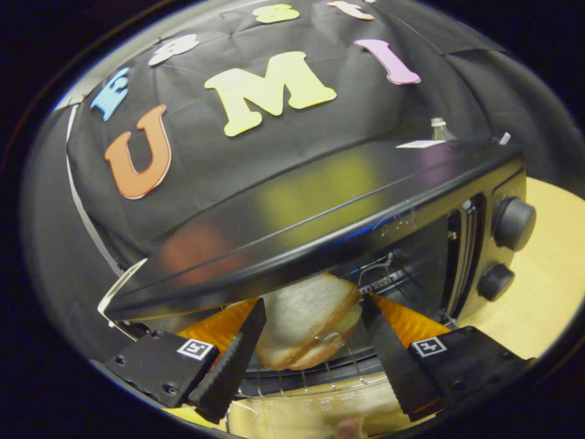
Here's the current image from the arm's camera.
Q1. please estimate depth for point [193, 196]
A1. About 20 inches.

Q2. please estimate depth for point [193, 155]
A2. About 19 inches.

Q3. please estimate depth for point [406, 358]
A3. About 2 inches.

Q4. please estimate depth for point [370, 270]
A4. About 11 inches.

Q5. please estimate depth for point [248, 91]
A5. About 18 inches.

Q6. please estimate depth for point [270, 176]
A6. About 19 inches.

